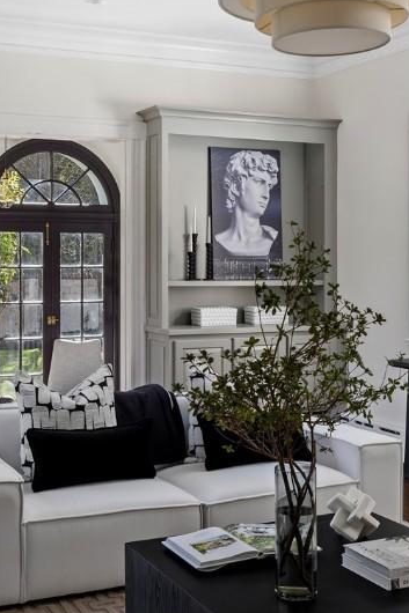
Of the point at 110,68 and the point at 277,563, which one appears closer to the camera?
the point at 277,563

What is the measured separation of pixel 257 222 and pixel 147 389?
8.70 ft

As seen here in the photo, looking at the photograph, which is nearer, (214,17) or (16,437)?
(16,437)

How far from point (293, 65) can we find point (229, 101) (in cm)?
60

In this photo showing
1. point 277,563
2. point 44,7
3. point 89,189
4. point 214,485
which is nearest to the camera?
point 277,563

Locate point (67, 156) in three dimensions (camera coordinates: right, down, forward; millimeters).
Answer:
(-1240, -1361, 8367)

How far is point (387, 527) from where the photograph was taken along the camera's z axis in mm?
3090

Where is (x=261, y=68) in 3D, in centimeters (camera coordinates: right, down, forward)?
(42, -174, 675)

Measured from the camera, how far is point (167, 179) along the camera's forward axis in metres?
6.22

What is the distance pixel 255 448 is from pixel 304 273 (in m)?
0.48

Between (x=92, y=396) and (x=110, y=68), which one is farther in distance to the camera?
(x=110, y=68)

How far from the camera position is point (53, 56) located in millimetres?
6119

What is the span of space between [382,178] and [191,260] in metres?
1.42

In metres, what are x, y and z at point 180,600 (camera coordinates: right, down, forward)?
(-0.07, 0.82, 2.57)

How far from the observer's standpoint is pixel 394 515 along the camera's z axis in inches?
159

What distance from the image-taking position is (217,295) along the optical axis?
6681 mm

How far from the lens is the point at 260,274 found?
2470 mm

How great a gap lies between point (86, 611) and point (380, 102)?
4122mm

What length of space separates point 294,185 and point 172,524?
390cm

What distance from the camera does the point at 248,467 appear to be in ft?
13.3

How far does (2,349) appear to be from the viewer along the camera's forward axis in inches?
328

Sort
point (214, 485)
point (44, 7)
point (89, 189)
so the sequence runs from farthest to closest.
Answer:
point (89, 189) > point (44, 7) > point (214, 485)

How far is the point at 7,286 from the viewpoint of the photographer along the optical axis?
8313mm
